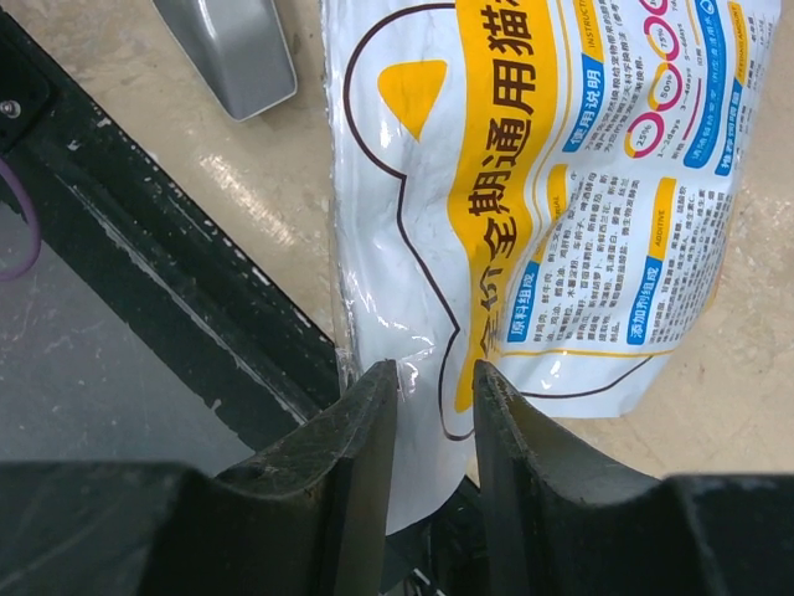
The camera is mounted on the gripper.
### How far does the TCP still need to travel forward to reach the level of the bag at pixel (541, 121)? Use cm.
8.5 centimetres

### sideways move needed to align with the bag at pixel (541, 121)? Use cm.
3.7 centimetres right

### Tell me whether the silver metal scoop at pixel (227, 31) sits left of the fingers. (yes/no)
yes

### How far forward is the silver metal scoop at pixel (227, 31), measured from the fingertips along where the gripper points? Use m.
0.334 metres

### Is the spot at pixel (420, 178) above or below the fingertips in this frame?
above

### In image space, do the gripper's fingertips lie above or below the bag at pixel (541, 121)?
below

